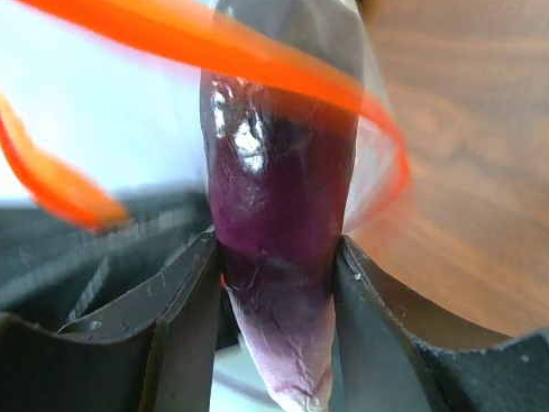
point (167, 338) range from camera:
7.6 centimeters.
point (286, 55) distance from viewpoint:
10.1 centimeters.
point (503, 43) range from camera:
25.5 centimeters.
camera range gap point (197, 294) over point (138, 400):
3.8 centimeters.
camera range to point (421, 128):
31.9 centimeters.
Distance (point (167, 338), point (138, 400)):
1.4 centimeters.
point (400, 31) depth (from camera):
32.4 centimeters.
